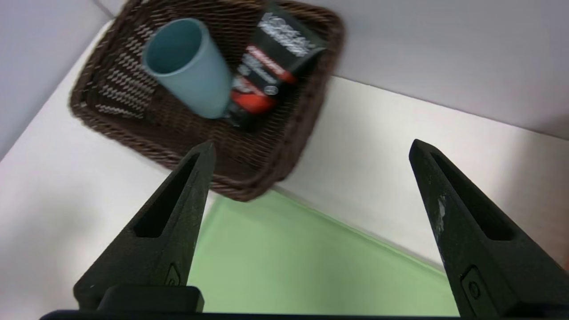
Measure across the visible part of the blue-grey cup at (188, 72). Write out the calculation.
Real span: about 7.1 cm
Edge pixels: (172, 93), (214, 42)
Apparent span = sqrt((214 - 172)^2 + (93 - 42)^2) = 66 px
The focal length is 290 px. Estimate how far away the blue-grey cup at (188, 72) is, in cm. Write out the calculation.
Distance = focal length * real span / apparent span = 290 * 7.1 / 66 = 31.2 cm
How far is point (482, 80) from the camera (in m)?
0.265
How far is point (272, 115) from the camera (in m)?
0.359
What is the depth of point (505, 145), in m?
0.290
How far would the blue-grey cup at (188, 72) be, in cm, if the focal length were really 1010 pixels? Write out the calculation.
Distance = focal length * real span / apparent span = 1010 * 7.1 / 66 = 108.7 cm
